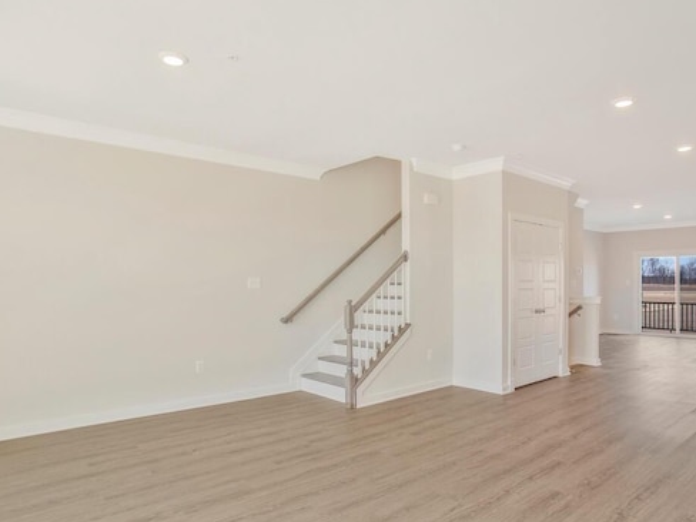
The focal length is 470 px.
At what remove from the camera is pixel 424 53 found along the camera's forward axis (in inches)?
112

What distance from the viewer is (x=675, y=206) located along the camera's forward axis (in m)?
8.60

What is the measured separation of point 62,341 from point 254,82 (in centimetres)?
277

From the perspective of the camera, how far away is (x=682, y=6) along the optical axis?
230cm

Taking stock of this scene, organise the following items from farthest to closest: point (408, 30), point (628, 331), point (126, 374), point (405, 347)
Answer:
point (628, 331)
point (405, 347)
point (126, 374)
point (408, 30)

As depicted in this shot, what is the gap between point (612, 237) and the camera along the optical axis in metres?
11.9

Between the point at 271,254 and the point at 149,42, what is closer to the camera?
the point at 149,42

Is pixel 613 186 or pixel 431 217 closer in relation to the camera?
pixel 431 217

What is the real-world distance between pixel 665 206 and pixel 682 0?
7.69m

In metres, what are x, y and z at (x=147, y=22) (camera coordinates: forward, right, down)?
(2.56, -1.06, -1.27)

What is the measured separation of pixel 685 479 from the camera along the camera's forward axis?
9.71 ft

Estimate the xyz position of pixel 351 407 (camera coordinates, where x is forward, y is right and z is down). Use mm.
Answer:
(4729, 41, 1487)

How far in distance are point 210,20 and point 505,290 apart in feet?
13.6

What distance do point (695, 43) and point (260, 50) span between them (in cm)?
252

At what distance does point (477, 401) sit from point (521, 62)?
3428 mm

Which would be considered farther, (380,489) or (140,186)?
(140,186)

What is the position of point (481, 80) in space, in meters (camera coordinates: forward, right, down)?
(3.21, 0.92, -1.23)

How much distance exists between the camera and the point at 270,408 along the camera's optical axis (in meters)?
4.76

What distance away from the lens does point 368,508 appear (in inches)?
104

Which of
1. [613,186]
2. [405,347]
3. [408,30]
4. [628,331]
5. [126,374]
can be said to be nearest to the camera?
[408,30]

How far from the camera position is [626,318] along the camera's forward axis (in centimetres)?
1157

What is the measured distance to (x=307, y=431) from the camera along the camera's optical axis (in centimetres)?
403

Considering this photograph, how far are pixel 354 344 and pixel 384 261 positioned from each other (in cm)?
142
